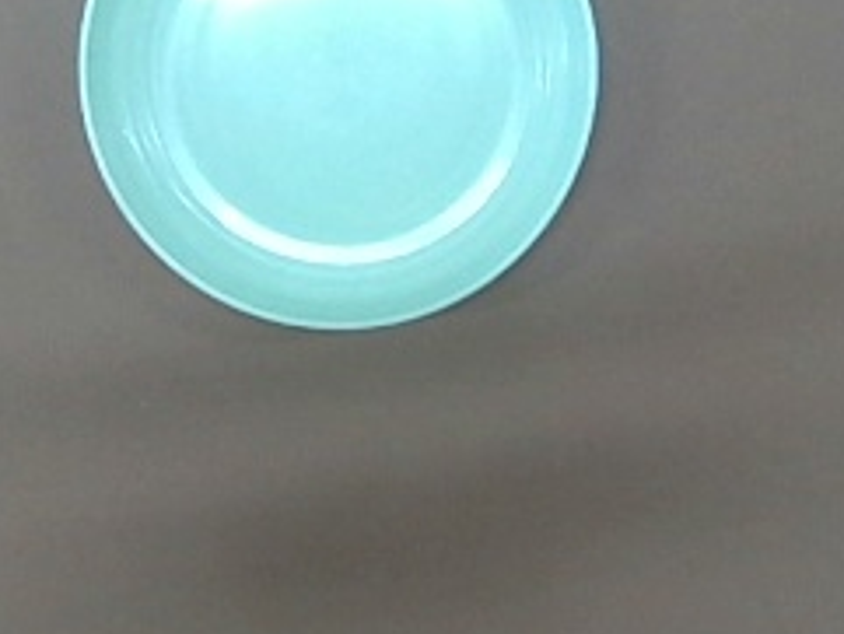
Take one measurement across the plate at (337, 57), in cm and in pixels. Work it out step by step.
Physical size ≈ 19.6 cm
Edge pixels: (82, 68), (597, 68)
Size in the image = 597 − 82 = 515 px
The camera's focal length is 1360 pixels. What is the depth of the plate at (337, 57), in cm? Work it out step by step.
Distance = focal length × physical size ÷ size in the image = 1360 × 19.6 ÷ 515 = 51.8 cm
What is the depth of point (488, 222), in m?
0.534
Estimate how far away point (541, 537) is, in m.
0.570
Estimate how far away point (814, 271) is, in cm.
54.9
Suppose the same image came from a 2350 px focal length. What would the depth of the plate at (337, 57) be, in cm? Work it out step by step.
Distance = focal length × physical size ÷ size in the image = 2350 × 19.6 ÷ 515 = 89.4 cm
